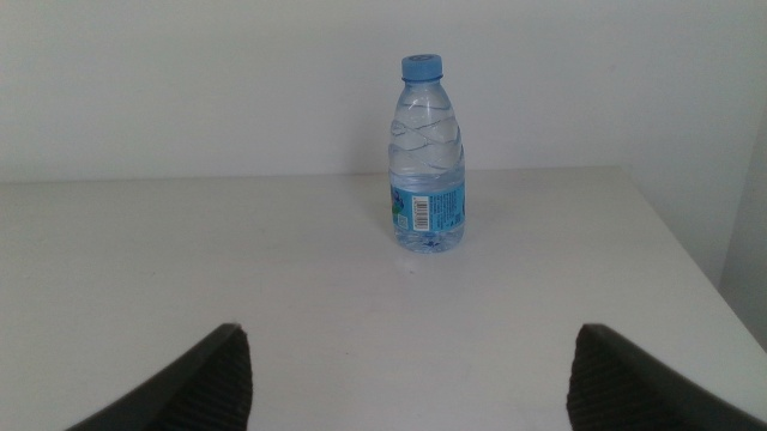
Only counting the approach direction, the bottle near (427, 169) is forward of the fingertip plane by 34 centimeters.
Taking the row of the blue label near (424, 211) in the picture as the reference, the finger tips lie below it.
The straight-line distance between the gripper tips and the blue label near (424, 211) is 35 centimeters.
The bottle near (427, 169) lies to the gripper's right.
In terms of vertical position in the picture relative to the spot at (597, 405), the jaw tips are further up.
